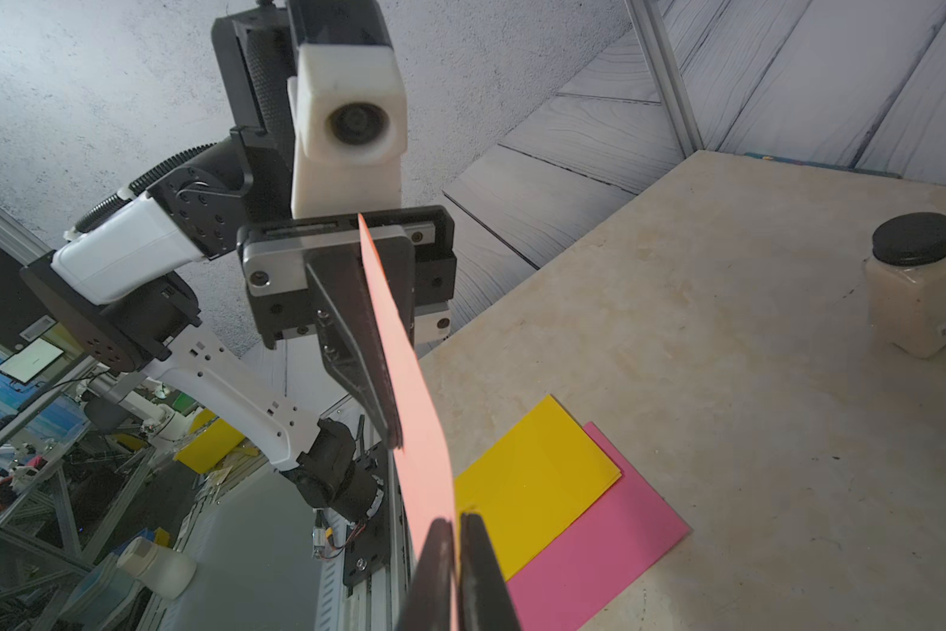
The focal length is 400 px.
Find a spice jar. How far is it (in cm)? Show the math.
Position in the image: (917, 263)
Edges: (916, 213), (916, 356)
Size in pixels = 356 - 213 = 143 px
Real size: about 11.0 cm
Depth = focal length * real size / size in pixels = 400 * 11.0 / 143 = 30.8 cm
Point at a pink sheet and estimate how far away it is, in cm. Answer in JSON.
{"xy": [630, 527], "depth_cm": 36.1}
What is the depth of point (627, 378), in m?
0.472
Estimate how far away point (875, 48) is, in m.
0.426
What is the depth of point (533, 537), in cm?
40.6
